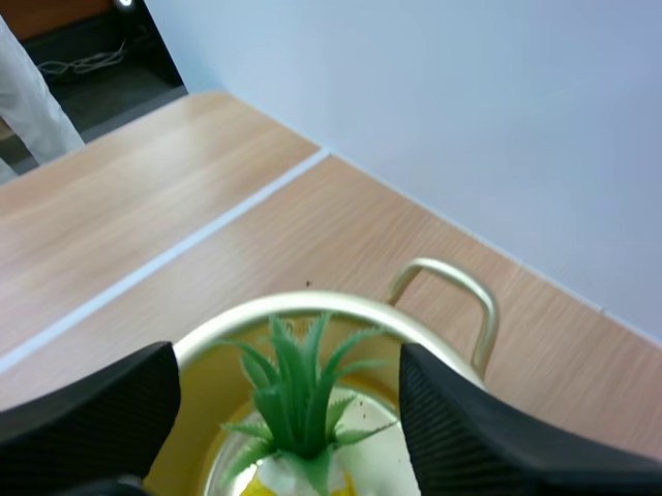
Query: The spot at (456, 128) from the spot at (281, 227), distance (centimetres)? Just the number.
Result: 15.4
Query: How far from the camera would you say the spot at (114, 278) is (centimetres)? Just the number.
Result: 31.0
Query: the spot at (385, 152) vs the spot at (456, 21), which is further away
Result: spot at (385, 152)
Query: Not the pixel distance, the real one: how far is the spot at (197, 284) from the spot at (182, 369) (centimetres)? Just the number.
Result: 12.6
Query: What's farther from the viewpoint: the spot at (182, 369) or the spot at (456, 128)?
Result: spot at (456, 128)
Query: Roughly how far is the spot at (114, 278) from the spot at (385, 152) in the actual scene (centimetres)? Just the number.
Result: 23.7
